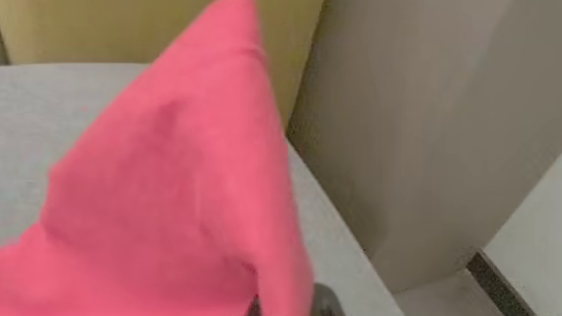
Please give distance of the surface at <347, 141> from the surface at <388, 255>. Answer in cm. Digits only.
14.9

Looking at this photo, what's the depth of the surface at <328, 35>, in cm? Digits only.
61.5

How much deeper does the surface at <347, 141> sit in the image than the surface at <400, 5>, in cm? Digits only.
9.9

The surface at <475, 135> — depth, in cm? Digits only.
51.8

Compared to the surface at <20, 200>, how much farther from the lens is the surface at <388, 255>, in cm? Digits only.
33.9

